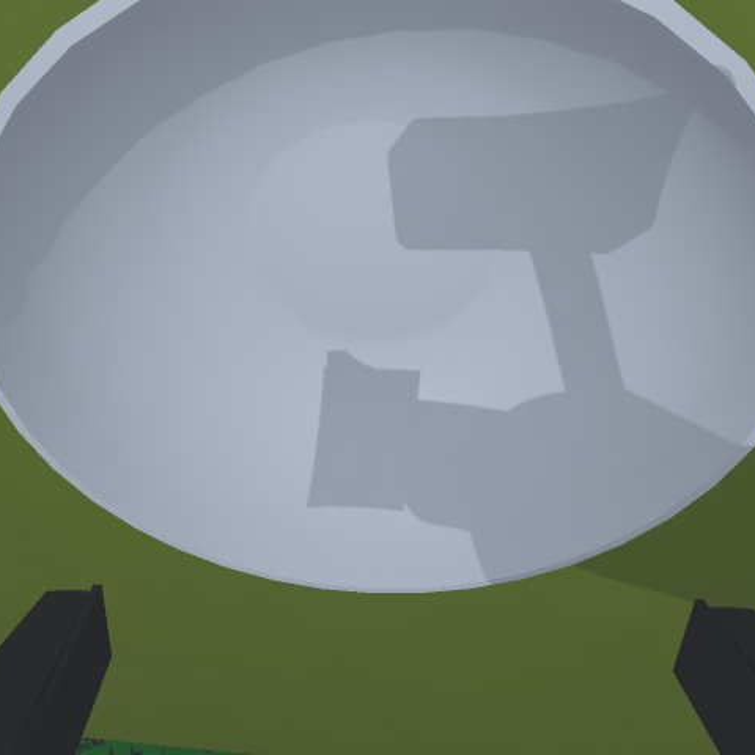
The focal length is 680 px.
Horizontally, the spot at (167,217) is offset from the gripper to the left.
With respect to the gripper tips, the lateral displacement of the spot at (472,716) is 9.2 cm to the right.
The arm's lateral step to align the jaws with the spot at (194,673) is 9.8 cm to the left.
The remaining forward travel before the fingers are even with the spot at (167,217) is 13.2 cm.
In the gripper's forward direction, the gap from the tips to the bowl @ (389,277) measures 14.4 cm.
